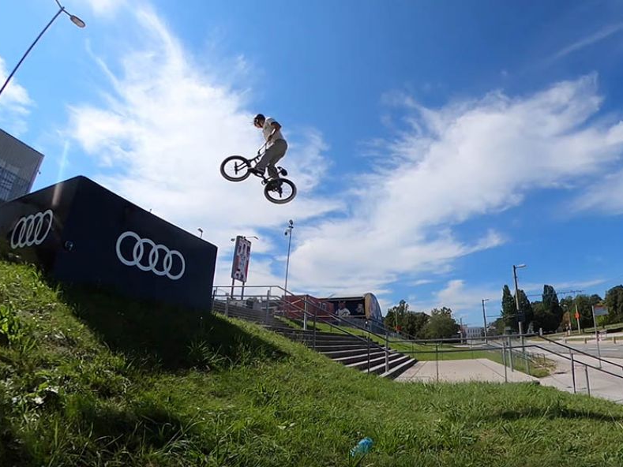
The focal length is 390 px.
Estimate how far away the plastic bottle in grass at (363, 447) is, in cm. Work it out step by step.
Edges: (351, 456), (371, 438)
Real size ≈ 23.0 cm
Apparent size = √((371 − 351)² + (456 − 438)²) = 27 px
Distance = focal length × real size / apparent size = 390 × 23.0 / 27 = 332.2 cm
